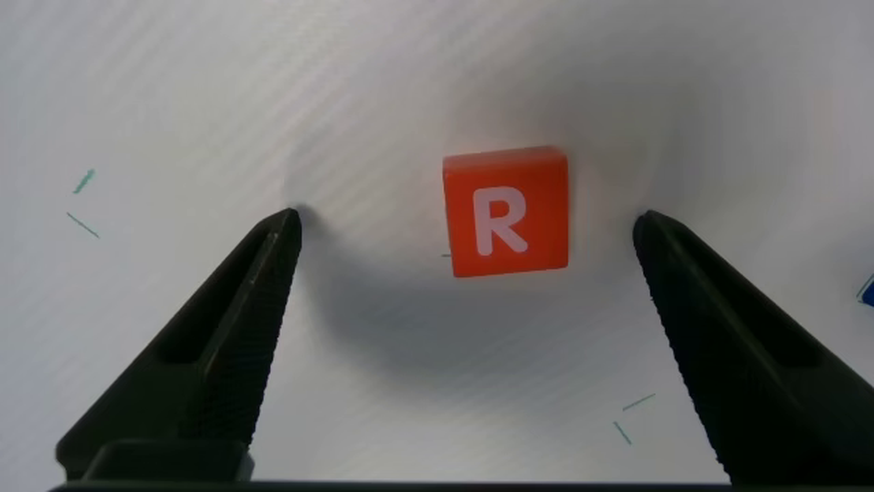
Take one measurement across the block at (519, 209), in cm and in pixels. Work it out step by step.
Actual size ≈ 2.8 cm
Opposite edges: (446, 217), (569, 205)
Apparent size = √((569 - 446)² + (217 - 205)²) = 124 px
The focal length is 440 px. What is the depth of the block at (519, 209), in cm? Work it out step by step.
Depth = focal length × actual size / apparent size = 440 × 2.8 / 124 = 9.9 cm
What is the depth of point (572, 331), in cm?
12.9
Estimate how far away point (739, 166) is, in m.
0.107
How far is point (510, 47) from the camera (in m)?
0.099
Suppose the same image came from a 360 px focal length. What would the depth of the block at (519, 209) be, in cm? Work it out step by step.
Depth = focal length × actual size / apparent size = 360 × 2.8 / 124 = 8.1 cm
